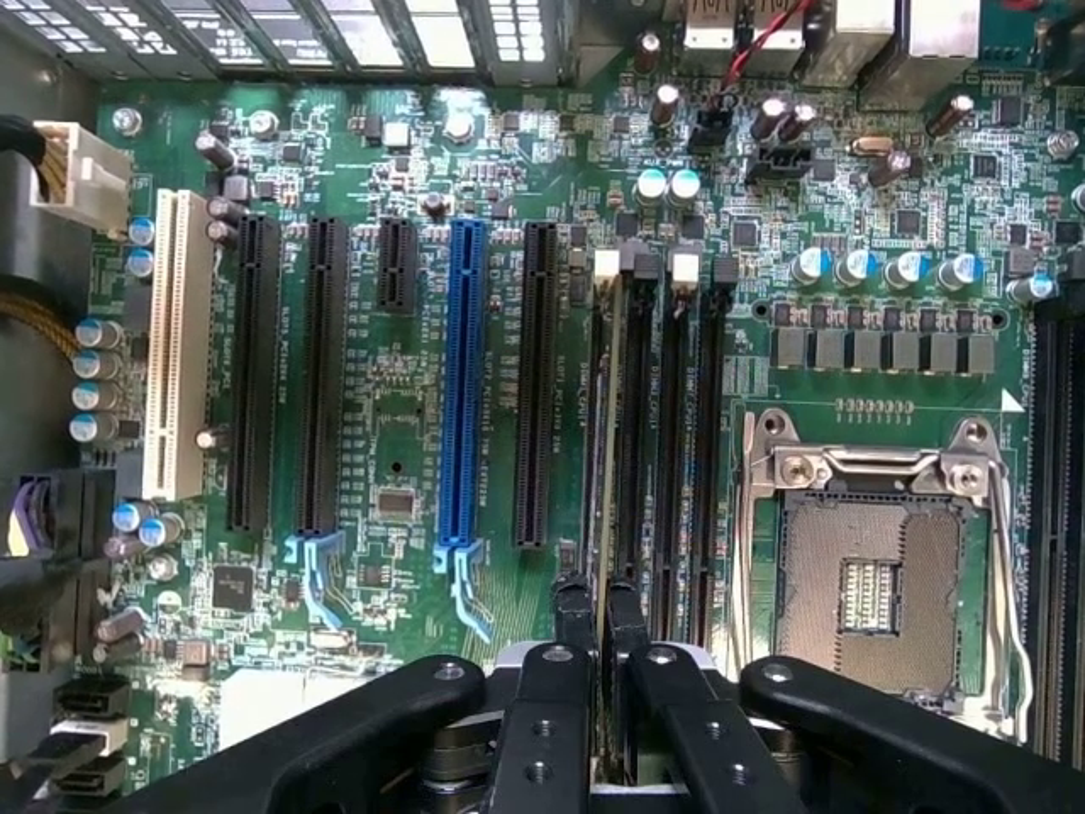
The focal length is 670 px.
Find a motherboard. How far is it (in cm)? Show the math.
Position in the image: (434, 351)
Opposite edges: (73, 424), (1032, 375)
Span in pixels = sqrt((1032 - 73)^2 + (424 - 375)^2) = 960 px
Actual span: about 27.6 cm
Depth = focal length * actual span / span in pixels = 670 * 27.6 / 960 = 19.3 cm
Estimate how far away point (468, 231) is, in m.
0.188
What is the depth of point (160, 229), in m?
0.184
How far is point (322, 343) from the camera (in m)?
0.189
